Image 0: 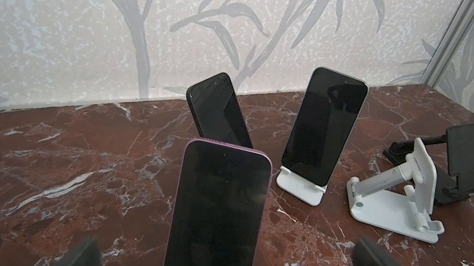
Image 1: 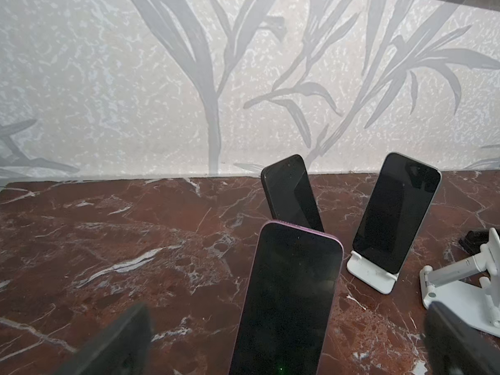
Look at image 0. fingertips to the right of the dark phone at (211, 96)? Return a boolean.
true
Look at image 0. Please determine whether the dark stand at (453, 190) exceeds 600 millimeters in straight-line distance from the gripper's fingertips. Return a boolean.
false
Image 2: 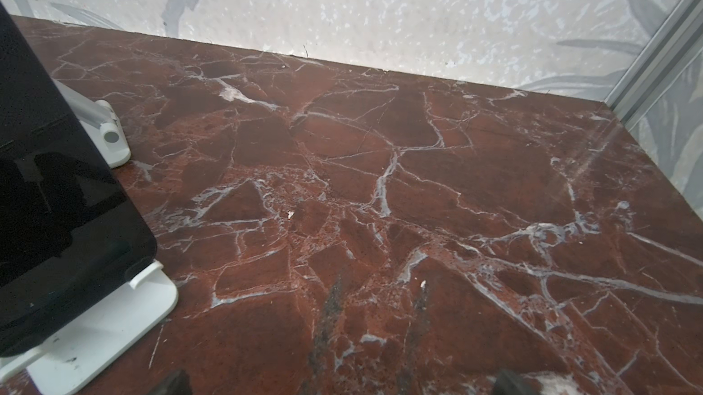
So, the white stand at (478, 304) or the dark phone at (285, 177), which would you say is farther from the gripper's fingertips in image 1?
the white stand
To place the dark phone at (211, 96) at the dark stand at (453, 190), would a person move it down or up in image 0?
down
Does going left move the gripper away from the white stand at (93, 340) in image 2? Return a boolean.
false
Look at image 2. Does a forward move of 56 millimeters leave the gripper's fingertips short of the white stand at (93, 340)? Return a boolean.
false
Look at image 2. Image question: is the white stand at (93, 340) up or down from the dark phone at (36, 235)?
down
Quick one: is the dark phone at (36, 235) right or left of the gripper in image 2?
left
